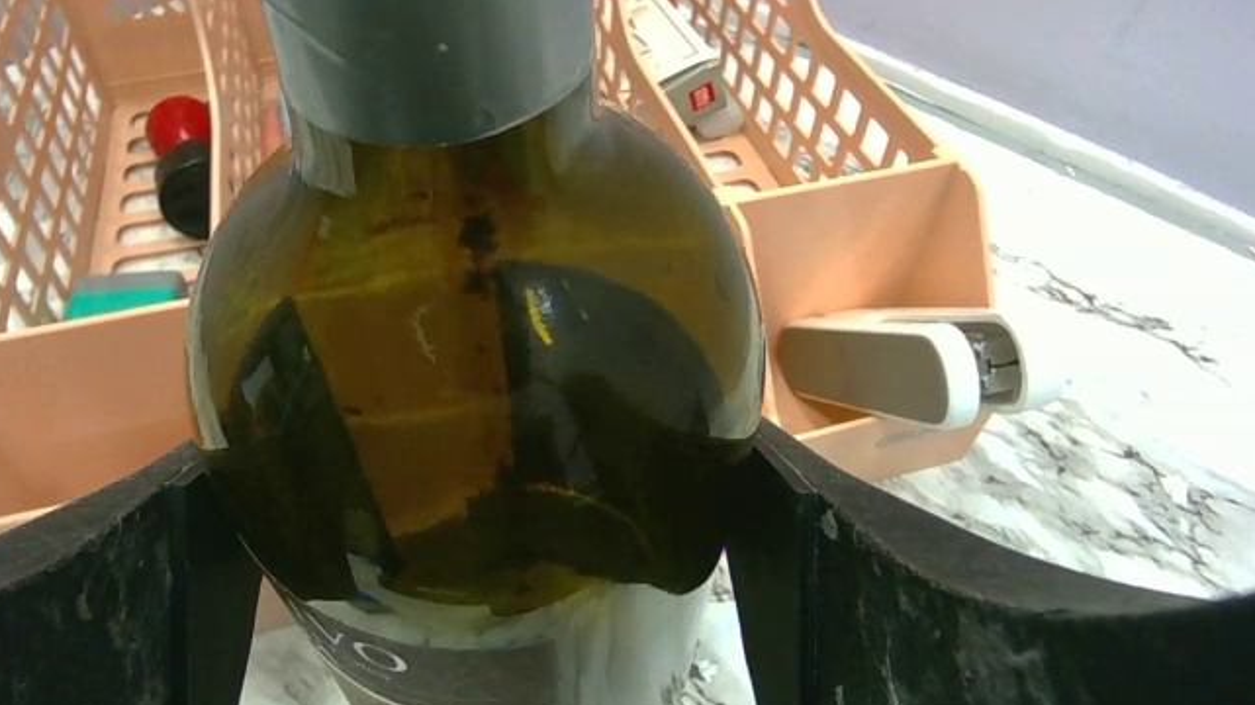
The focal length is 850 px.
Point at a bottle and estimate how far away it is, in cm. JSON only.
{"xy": [476, 333], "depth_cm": 8.4}
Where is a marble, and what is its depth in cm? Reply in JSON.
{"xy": [1169, 484], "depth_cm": 29.7}
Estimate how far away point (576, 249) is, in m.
0.09
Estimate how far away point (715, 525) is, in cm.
11.4
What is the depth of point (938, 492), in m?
0.30
